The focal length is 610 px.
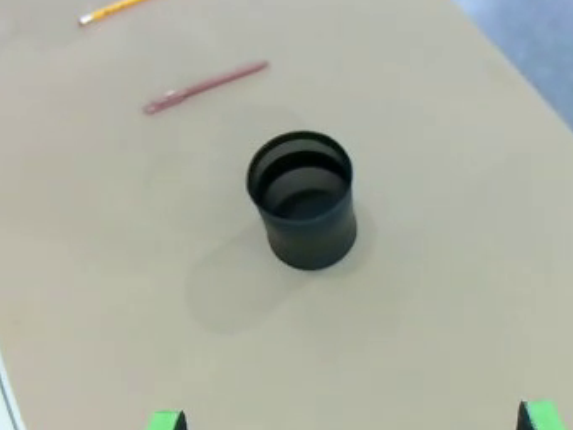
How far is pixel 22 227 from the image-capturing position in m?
0.604

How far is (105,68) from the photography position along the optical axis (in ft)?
2.253

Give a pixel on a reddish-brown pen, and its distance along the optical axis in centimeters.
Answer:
(204, 88), 64.7 centimeters

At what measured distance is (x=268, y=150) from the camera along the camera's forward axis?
48.9 centimetres

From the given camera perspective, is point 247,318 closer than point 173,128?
Yes

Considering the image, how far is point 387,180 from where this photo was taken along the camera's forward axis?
1.861ft

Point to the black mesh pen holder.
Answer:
[301, 199]

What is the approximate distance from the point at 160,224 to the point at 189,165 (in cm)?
6.8

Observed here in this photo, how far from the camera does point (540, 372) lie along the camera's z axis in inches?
18.38

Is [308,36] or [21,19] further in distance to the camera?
[21,19]

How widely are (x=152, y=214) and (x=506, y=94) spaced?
378 millimetres

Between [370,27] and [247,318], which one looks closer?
[247,318]

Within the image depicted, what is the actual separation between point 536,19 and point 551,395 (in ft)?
5.626

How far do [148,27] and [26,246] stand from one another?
297 millimetres

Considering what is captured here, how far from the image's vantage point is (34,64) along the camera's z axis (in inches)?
27.94

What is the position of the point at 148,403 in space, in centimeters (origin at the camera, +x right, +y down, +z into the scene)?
(-12.2, 16.2, 50.3)

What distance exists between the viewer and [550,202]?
0.533 meters

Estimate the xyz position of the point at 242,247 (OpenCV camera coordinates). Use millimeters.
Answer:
(-40, 30, 557)

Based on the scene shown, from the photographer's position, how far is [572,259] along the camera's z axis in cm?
50.5
